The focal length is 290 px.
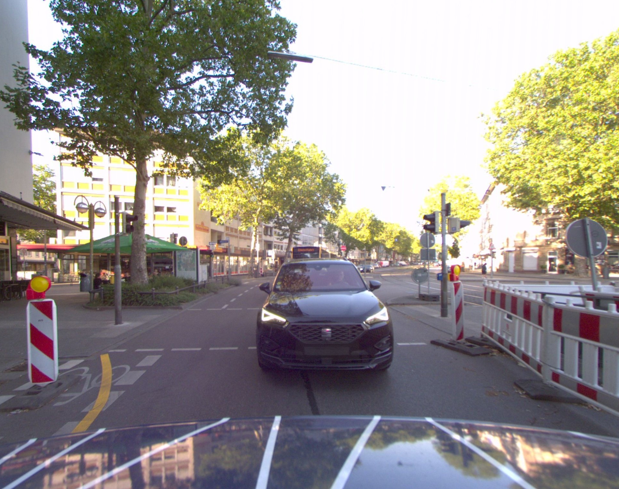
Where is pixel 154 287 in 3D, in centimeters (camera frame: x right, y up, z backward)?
(-635, -171, -1118)

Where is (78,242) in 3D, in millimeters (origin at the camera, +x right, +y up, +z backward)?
(-22791, 225, -26551)

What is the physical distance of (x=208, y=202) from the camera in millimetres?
29197

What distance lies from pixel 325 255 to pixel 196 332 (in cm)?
2206

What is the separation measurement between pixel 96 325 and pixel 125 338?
2.14 metres

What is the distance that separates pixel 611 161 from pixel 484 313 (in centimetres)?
2671

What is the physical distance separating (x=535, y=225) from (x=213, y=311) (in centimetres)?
4843

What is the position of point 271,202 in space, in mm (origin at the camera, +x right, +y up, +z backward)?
(-4486, 4644, -32882)

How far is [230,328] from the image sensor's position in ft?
23.9

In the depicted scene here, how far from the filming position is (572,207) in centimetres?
3222

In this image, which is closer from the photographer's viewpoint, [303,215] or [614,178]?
[614,178]

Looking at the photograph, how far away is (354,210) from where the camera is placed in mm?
76746

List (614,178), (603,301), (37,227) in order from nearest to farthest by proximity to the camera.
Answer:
(603,301) < (37,227) < (614,178)

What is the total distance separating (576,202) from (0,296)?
43.4m

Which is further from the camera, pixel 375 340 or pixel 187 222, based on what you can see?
pixel 187 222

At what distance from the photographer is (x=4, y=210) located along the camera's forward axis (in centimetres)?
839

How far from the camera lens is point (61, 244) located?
2430 centimetres

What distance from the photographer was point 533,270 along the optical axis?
43745 mm

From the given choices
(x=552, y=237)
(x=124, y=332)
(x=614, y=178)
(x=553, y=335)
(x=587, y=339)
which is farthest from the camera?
(x=552, y=237)

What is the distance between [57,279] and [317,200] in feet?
99.3

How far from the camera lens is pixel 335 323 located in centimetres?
361

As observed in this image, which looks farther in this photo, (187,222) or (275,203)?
(187,222)

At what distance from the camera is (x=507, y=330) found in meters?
4.67
